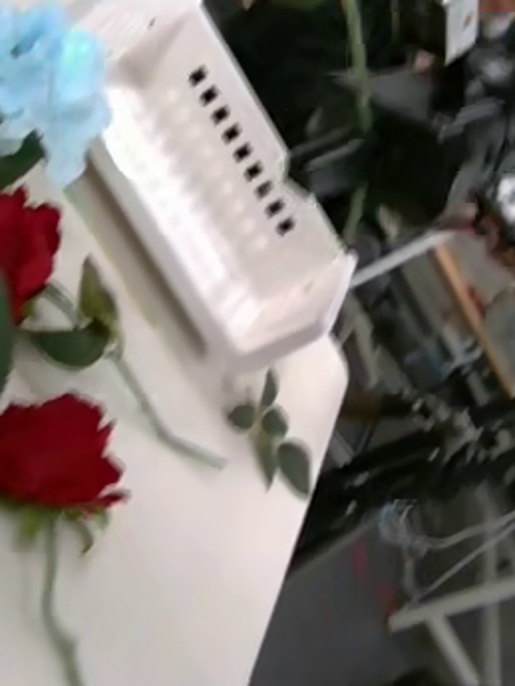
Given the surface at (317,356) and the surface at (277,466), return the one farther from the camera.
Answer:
The surface at (317,356).
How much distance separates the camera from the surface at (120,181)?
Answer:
About 68.5 centimetres.
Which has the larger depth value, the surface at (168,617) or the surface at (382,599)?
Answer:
The surface at (382,599).
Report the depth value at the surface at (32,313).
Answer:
About 54.0 centimetres.
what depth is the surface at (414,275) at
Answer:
About 371.6 centimetres.
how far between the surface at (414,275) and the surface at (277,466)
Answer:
About 304.3 centimetres.
